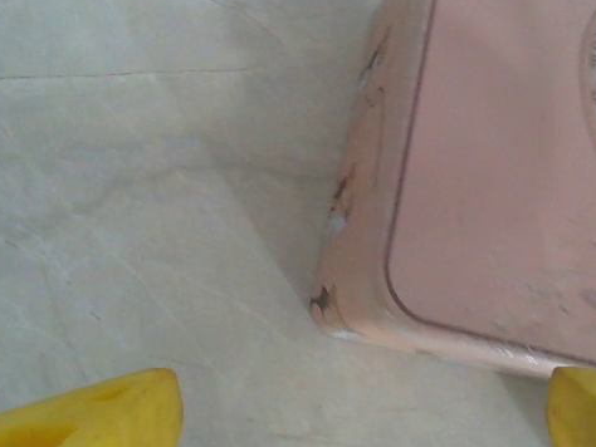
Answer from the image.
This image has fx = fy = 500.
Input: Is the gripper going to be short of the box at (552, 195) even after moving 3 cm in the direction it points? Reply YES or NO.
Output: YES.
Input: gripper axis vs the box at (552, 195): inside 4.1 cm? Reply YES or NO.
Output: NO.
